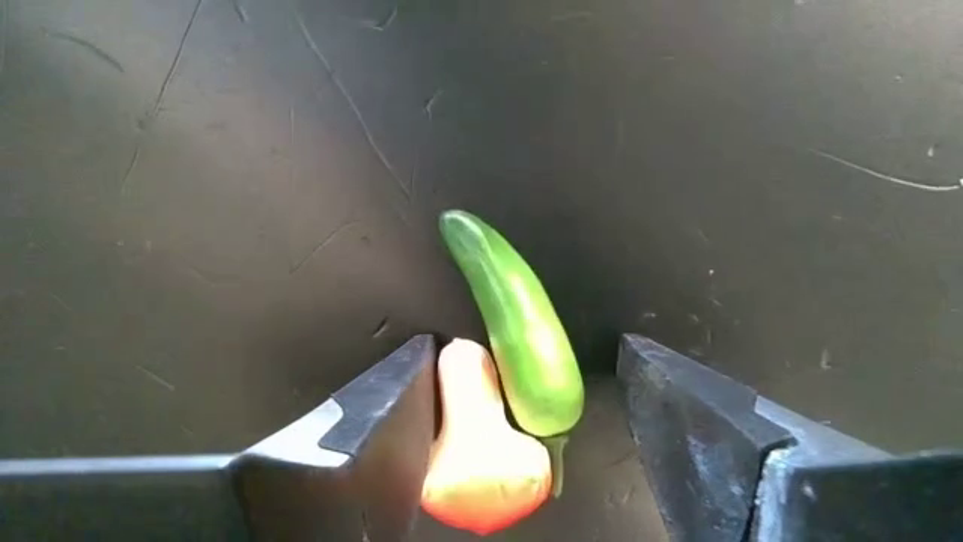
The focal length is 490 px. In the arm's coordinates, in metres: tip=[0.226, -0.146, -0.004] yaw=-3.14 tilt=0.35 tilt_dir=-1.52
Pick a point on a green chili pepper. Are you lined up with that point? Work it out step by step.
Green chili pepper: at (512, 319)
Where the gripper would land: (535, 357)
Offset right in the picture ≈ -0.005 m
Offset up in the picture ≈ 0.009 m
Picture right, in the arm's axes = (cos(yaw), sin(yaw)) = (cos(-3.14), sin(-3.14)) = (-1.000, -0.002)
Picture up, in the arm's axes = (-sin(yaw), cos(yaw)) = (0.002, -1.000)
Move = offset right · picture right + offset up · picture up = -0.005 · (-1.000, -0.002) + 0.009 · (0.002, -1.000) = (0.005, -0.009) m
New position = tip + move = (0.226, -0.146) + (0.005, -0.009) = (0.231, -0.155) m
Distance to move = √(0.005² + (-0.009)²) = 0.010 m
Lined up (within 0.02 m)? 0.010 < 0.02, so yes
